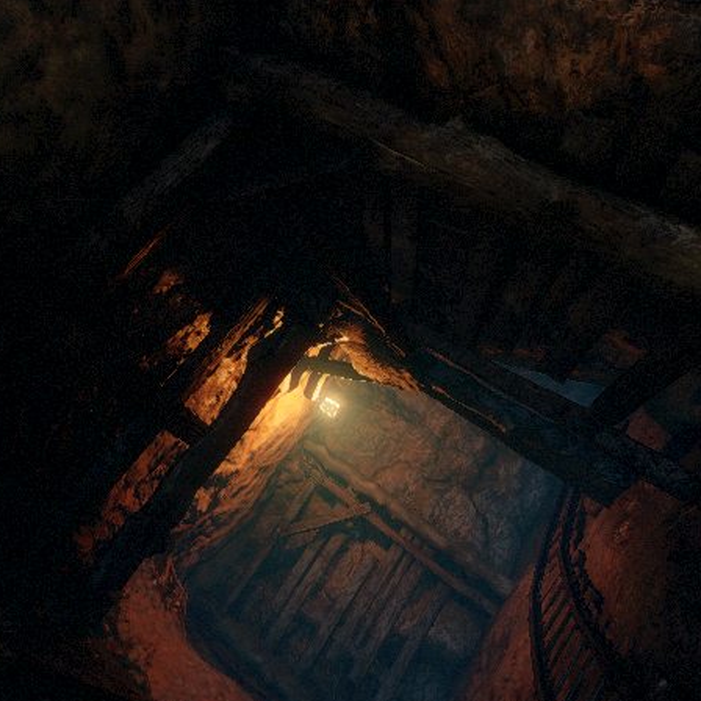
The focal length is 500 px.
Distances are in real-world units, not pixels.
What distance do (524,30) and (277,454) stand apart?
26.3ft

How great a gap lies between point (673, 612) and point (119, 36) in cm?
514

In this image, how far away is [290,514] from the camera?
10.1 meters

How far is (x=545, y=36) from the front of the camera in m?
2.48

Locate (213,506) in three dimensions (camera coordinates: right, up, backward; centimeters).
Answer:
(-212, -236, -791)

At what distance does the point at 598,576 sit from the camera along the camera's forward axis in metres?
5.71

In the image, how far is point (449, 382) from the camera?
6.62 metres

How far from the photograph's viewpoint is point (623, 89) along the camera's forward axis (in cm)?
244

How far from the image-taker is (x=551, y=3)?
238 cm

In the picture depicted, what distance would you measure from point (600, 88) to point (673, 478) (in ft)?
11.2

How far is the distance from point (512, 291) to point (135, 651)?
514cm

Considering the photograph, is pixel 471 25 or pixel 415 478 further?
pixel 415 478

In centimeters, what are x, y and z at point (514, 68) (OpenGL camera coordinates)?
(90, 156, -265)

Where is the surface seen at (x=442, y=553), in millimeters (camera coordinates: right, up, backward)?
(1657, -3661, -9714)

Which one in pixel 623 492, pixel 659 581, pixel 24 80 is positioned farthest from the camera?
pixel 623 492

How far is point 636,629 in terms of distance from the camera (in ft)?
13.3

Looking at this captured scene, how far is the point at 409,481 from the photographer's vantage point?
1089 centimetres

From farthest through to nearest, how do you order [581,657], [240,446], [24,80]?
[240,446], [581,657], [24,80]

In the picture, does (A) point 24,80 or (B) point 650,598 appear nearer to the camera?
(A) point 24,80

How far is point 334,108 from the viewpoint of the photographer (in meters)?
2.88

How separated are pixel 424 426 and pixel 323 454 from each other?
2.31 m

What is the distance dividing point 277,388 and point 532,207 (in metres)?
3.54

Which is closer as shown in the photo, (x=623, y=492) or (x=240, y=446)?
(x=623, y=492)
